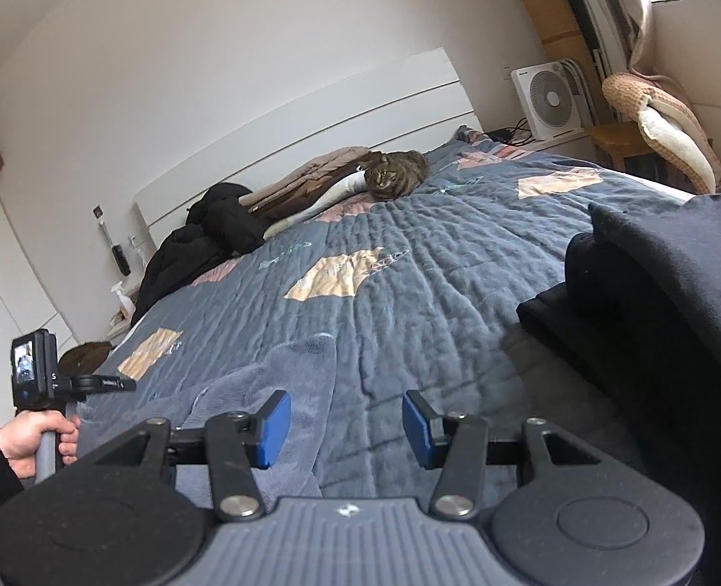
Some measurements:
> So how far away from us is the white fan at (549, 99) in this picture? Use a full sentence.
The distance from the camera to the white fan at (549, 99) is 124 cm.
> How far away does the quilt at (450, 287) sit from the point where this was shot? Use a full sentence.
The quilt at (450, 287) sits 50 cm from the camera.
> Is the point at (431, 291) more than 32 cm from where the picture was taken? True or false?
true
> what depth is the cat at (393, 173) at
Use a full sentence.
Measured from the camera, the cat at (393, 173) is 107 cm away.
